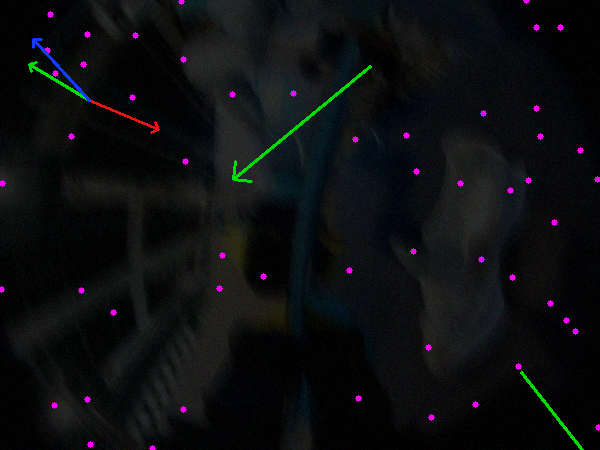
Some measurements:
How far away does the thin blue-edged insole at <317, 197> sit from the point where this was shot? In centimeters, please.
7.1 centimeters
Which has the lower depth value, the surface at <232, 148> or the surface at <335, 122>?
the surface at <335, 122>
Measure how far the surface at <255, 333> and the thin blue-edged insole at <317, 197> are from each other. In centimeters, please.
6.2 centimeters
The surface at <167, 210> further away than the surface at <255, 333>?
yes
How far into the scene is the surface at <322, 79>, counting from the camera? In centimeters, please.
153.7 centimeters
